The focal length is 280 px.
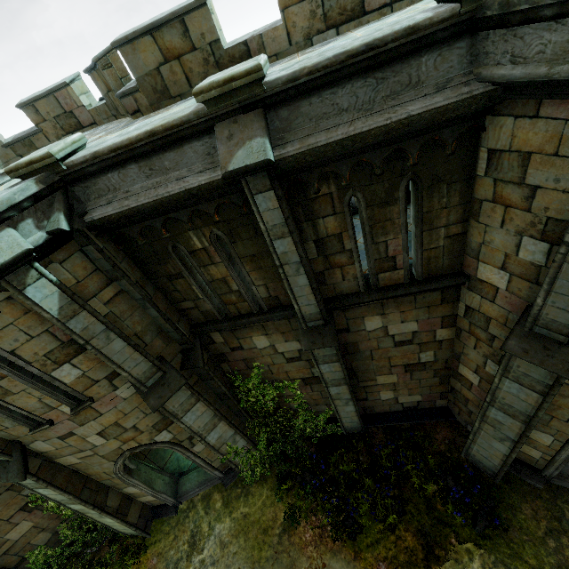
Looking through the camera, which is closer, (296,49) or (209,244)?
(209,244)

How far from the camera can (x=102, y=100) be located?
32.4 feet

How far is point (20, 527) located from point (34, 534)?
609 mm

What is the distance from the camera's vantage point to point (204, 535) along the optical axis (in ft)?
30.8

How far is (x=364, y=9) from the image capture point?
5.91 metres

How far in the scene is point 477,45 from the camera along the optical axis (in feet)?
11.5

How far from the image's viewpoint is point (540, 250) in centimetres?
443

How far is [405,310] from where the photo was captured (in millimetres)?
6922

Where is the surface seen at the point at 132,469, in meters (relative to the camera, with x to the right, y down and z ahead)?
(-4.69, 5.70, 8.74)

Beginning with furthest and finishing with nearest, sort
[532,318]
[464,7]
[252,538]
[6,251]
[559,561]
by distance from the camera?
[252,538] > [559,561] > [532,318] > [6,251] > [464,7]

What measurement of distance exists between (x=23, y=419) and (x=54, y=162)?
566cm

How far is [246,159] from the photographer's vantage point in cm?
391

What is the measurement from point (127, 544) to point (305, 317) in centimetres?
1028

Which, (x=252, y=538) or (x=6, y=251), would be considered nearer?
(x=6, y=251)

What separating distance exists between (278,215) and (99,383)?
5.69 metres

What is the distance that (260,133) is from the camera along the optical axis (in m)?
3.90

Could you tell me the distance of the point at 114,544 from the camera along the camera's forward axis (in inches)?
388

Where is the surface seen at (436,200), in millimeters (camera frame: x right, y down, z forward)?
(2699, -1487, 5035)

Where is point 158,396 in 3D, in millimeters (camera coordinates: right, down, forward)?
(-3092, 2742, 6992)

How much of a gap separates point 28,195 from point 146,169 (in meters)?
1.79

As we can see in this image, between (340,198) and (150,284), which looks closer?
(340,198)

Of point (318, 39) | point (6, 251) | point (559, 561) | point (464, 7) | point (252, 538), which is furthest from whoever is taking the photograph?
point (252, 538)

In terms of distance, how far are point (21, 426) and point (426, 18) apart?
33.8ft
